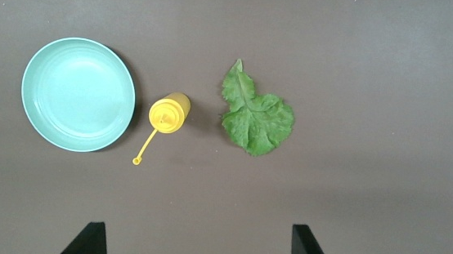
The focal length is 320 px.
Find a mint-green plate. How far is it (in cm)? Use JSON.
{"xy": [78, 94], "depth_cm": 56.4}
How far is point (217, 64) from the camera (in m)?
0.556
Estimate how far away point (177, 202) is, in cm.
60.0
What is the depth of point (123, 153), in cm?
58.6
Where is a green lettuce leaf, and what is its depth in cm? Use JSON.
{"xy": [255, 118], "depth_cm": 55.9}
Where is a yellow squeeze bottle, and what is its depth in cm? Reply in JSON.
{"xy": [170, 113], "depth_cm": 41.9}
